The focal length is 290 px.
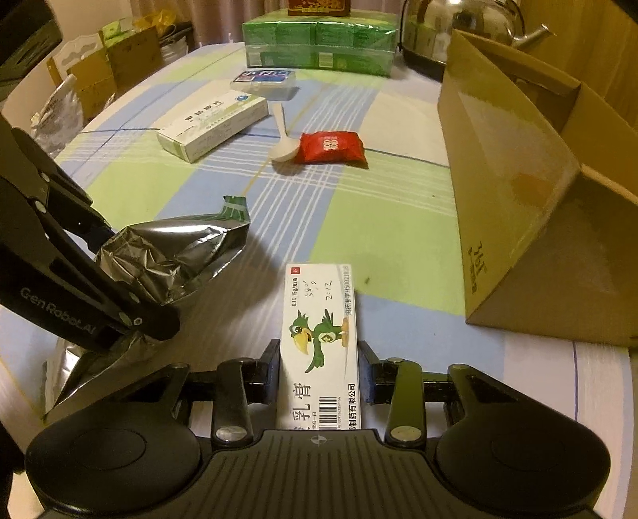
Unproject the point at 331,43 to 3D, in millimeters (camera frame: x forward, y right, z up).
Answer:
(371, 29, 370)

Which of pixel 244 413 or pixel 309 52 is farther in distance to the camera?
pixel 309 52

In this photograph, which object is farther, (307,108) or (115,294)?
(307,108)

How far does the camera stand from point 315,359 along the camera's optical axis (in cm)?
12.5

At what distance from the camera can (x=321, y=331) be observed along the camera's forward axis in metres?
0.13

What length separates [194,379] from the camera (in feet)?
0.28

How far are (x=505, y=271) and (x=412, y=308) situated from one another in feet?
0.23

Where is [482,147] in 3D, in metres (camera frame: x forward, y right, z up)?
(0.173, 0.120, 0.090)

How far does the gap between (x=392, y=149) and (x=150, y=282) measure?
10.03 inches

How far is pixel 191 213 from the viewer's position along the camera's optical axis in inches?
9.21

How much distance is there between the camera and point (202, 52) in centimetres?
53.9

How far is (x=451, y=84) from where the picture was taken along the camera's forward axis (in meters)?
0.26

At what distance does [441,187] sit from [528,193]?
147 millimetres

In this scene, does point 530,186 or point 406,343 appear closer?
point 530,186

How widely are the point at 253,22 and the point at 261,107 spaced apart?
0.800 ft

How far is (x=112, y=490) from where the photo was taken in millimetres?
32

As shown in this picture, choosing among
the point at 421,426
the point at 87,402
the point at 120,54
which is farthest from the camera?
the point at 120,54

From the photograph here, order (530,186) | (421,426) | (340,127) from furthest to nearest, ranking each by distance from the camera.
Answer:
(340,127) > (530,186) > (421,426)

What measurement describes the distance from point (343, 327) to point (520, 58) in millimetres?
399

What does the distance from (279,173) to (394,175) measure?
10.6cm

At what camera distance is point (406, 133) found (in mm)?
300

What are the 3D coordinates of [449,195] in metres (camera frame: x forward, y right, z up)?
(0.243, 0.124, 0.071)

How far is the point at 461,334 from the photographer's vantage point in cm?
17.1
